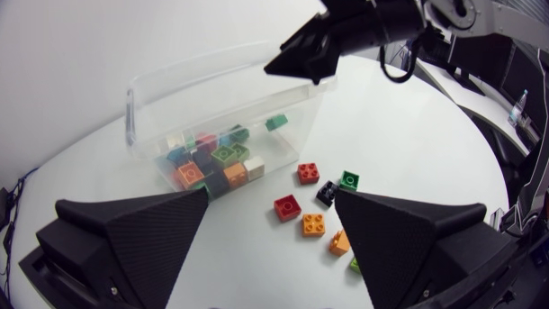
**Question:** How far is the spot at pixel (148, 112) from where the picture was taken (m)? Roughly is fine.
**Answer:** Roughly 0.30 metres.

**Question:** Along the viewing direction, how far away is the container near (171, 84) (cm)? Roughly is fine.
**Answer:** The camera is 30 centimetres from the container near (171, 84).

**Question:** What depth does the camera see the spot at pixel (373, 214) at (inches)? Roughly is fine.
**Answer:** Roughly 3 inches from the viewpoint.

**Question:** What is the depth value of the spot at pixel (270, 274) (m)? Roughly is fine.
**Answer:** About 0.25 metres from the camera.

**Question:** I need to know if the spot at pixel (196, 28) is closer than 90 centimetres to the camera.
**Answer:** yes

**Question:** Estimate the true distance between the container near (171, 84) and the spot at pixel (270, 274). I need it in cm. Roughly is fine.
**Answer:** approx 34 centimetres

